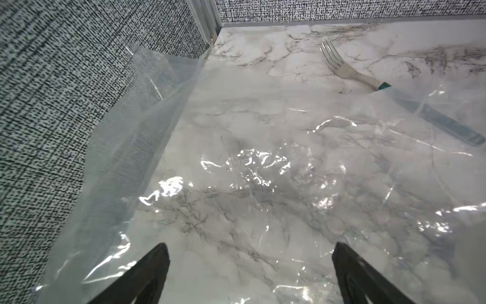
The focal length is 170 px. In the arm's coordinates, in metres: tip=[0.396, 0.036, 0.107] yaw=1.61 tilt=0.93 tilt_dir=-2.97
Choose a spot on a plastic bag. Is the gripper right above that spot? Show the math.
Plastic bag: pixel (289, 168)
Where the gripper would land: (264, 246)
Gap right in the image ≈ 0.036 m
Gap up in the image ≈ 0.082 m
Image right, in the arm's axes = (cos(yaw), sin(yaw)) = (cos(1.61), sin(1.61)) = (-0.039, 0.999)
Image up, in the arm's axes = (-sin(yaw), cos(yaw)) = (-0.999, -0.039)
Move = gap right · image right + gap up · image up = 0.036 · (-0.039, 0.999) + 0.082 · (-0.999, -0.039) = (-0.083, 0.033) m
Target = tip + move = (0.396, 0.036) + (-0.083, 0.033) = (0.313, 0.069) m
Length of the move = √((-0.083)² + 0.033²) = 0.089 m
Lined up (within 0.02 m)? 0.089 ≥ 0.02, so no
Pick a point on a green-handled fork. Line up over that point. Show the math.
Green-handled fork: pixel (341, 69)
Where the gripper would land: (264, 246)
Gap right in the image ≈ 0.128 m
Gap up in the image ≈ 0.221 m
Image right, in the arm's axes = (cos(yaw), sin(yaw)) = (cos(1.61), sin(1.61)) = (-0.039, 0.999)
Image up, in the arm's axes = (-sin(yaw), cos(yaw)) = (-0.999, -0.039)
Move = gap right · image right + gap up · image up = 0.128 · (-0.039, 0.999) + 0.221 · (-0.999, -0.039) = (-0.226, 0.119) m
Target = tip + move = (0.396, 0.036) + (-0.226, 0.119) = (0.170, 0.155) m
Length of the move = √((-0.226)² + 0.119²) = 0.255 m
Lined up before the move (within 0.02 m)? 0.255 ≥ 0.02, so no
